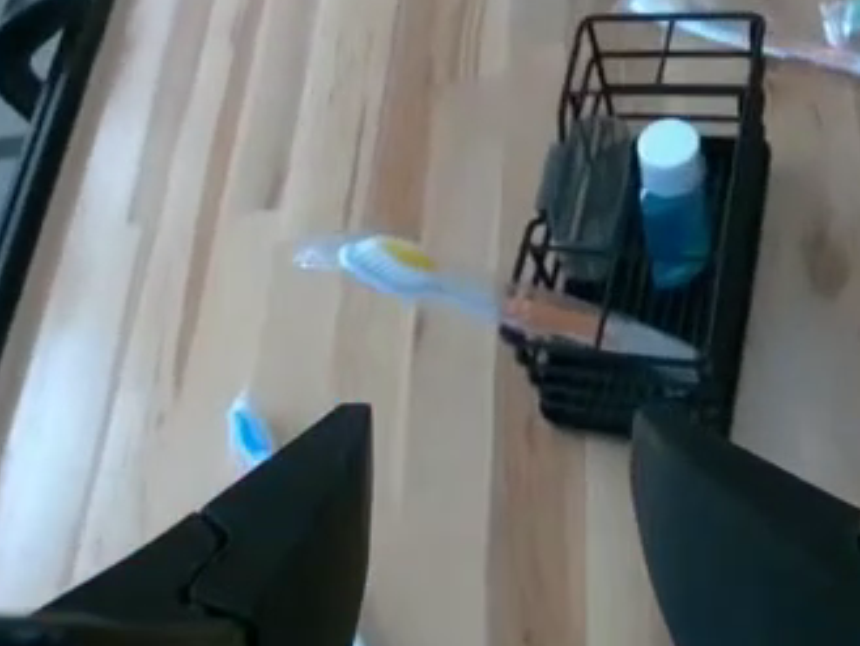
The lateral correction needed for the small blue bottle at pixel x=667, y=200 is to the right.
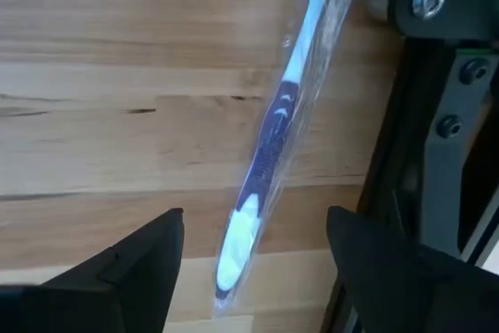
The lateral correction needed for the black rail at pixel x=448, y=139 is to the right.
